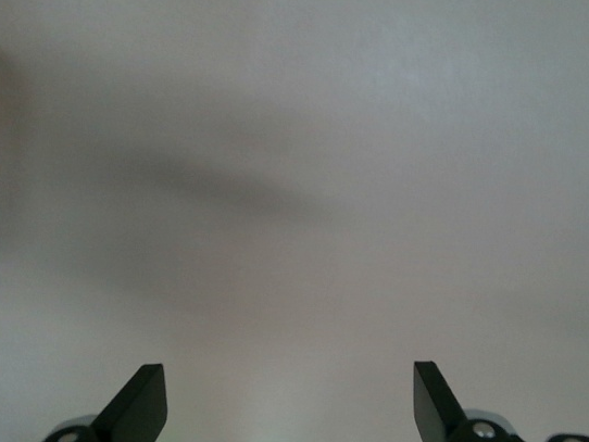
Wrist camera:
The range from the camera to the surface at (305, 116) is 0.442 m.
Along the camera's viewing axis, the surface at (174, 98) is 0.447 m out.
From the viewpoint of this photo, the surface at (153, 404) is 0.143 m away.
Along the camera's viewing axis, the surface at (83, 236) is 0.504 m out.
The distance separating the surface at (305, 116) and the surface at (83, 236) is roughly 0.296 m.
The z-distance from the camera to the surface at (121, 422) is 0.119 m.
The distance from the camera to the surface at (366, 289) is 0.500 m.
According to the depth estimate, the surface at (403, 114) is 0.434 m from the camera.
